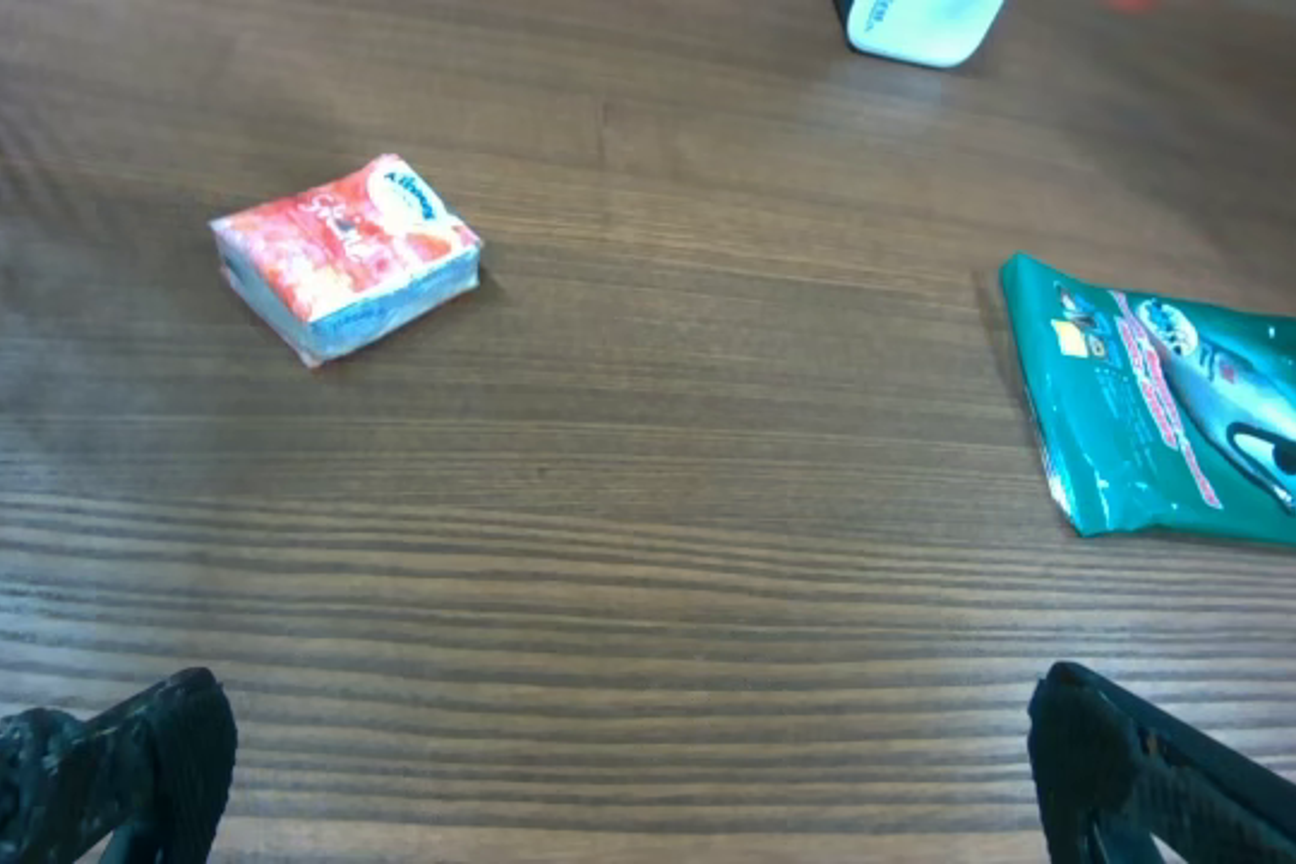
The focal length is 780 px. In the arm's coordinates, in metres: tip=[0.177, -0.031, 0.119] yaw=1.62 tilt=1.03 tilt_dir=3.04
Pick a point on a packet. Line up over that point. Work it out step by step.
Packet: at (1218, 411)
Spot straight below the gripper: (506, 817)
Offset right in the image ≈ 0.304 m
Offset up in the image ≈ 0.173 m
Image right, in the arm's axes = (cos(yaw), sin(yaw)) = (cos(1.62), sin(1.62)) = (-0.049, 0.999)
Image up, in the arm's axes = (-sin(yaw), cos(yaw)) = (-0.999, -0.049)
Move = offset right * image right + offset up * image up = 0.304 * (-0.049, 0.999) + 0.173 * (-0.999, -0.049) = (-0.188, 0.295) m
New position = tip + move = (0.177, -0.031) + (-0.188, 0.295) = (-0.011, 0.264) m
Distance to move = sqrt((-0.188)^2 + 0.295^2) = 0.350 m
Lined up already (within 0.02 m)? 0.350 >= 0.02, so no
